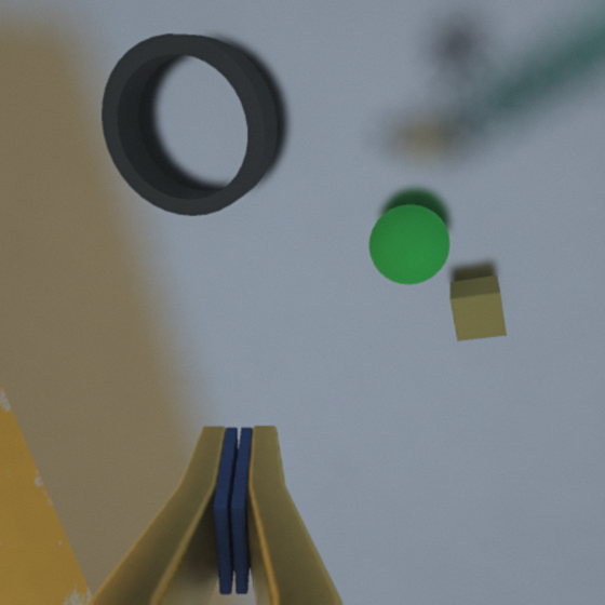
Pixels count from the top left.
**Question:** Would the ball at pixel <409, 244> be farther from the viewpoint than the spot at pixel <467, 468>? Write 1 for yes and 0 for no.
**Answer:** 0

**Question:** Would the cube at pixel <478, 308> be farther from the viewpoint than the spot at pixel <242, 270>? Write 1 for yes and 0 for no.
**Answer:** 0

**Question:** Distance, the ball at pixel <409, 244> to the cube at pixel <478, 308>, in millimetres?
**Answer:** around 56 mm

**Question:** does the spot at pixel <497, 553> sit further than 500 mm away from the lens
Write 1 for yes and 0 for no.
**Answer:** 0

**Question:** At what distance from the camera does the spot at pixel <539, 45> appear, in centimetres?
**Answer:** around 27.4 cm

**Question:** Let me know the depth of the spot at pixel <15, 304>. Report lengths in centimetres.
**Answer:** around 41.5 cm

